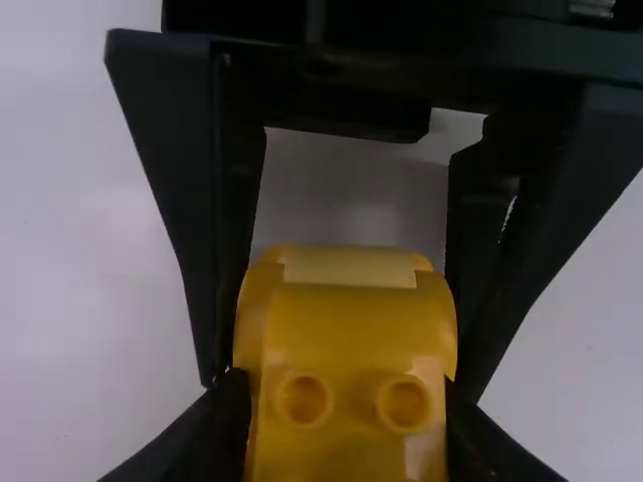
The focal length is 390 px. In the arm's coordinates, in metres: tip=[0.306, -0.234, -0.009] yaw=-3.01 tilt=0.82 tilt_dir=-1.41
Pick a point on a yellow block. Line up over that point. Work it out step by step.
Yellow block: pixel (353, 340)
Going straight down, the gripper lands at: (332, 386)
Gap right in the image: about 0.005 m
Gap up in the image: about 0.008 m
Image right, in the arm's axes = (cos(yaw), sin(yaw)) = (cos(-3.01), sin(-3.01)) = (-0.991, -0.131)
Image up, in the arm's axes = (-sin(yaw), cos(yaw)) = (0.131, -0.991)
Move = gap right * image right + gap up * image up = 0.005 * (-0.991, -0.131) + 0.008 * (0.131, -0.991) = (-0.004, -0.009) m
New position = tip + move = (0.306, -0.234) + (-0.004, -0.009) = (0.302, -0.243) m
Distance to move = sqrt((-0.004)^2 + (-0.009)^2) = 0.010 m
Lined up before the move (within 0.02 m)? 0.010 < 0.02, so yes
